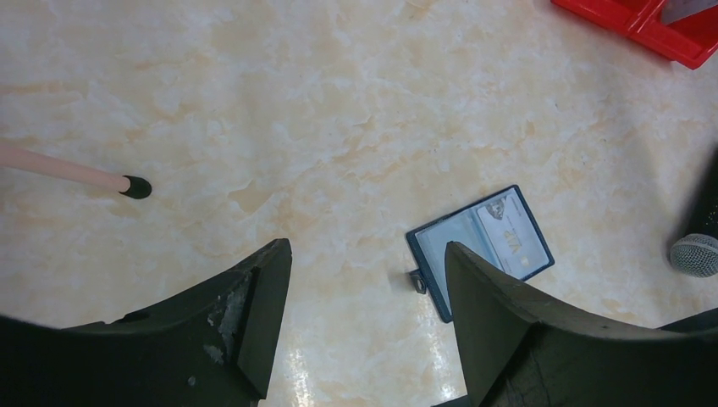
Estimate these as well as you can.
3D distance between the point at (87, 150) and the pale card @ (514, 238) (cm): 44.4
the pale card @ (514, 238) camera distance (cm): 41.5
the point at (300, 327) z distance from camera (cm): 35.3
